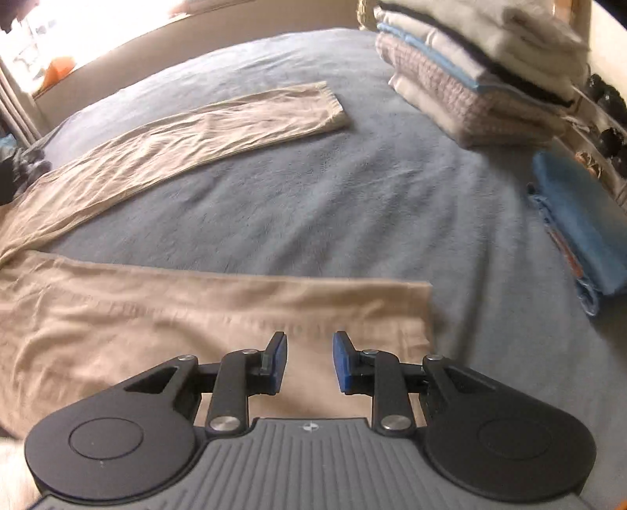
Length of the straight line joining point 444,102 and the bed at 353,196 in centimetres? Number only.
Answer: 19.8
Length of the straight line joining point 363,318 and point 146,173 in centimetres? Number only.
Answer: 39.0
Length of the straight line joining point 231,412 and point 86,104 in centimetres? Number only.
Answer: 183.4
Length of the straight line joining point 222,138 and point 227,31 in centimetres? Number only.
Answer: 137.4
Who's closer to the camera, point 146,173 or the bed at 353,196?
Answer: bed at 353,196
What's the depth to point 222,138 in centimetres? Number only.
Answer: 40.0
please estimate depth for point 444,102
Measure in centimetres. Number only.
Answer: 31.7
